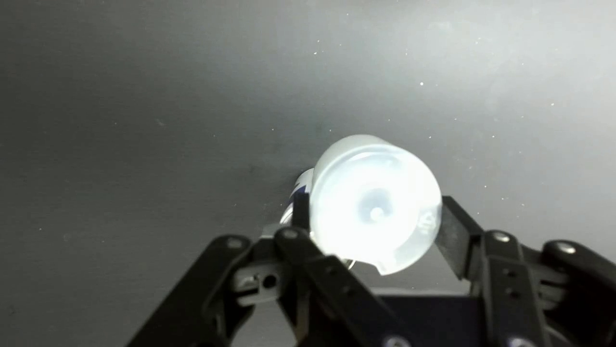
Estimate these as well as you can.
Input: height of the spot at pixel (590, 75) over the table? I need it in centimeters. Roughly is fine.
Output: Its height is 0 centimeters.
